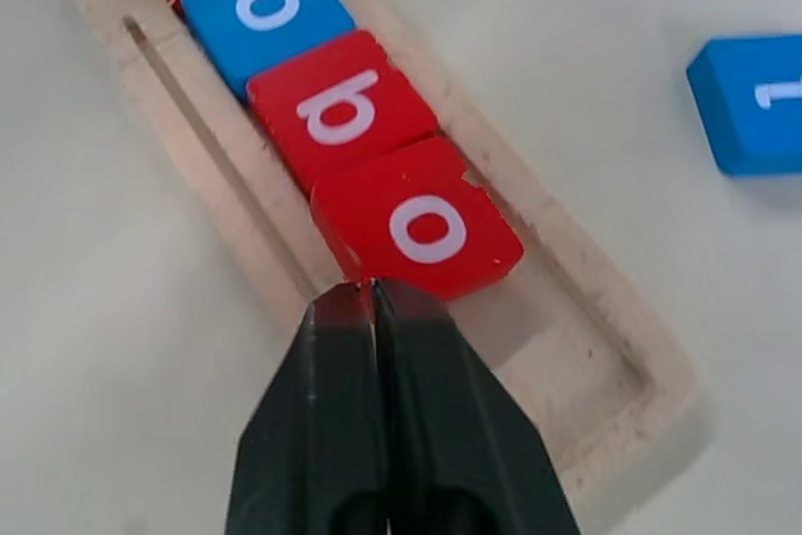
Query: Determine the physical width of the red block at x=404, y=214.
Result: 31 millimetres.
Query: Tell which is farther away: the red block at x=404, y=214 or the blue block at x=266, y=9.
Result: The blue block.
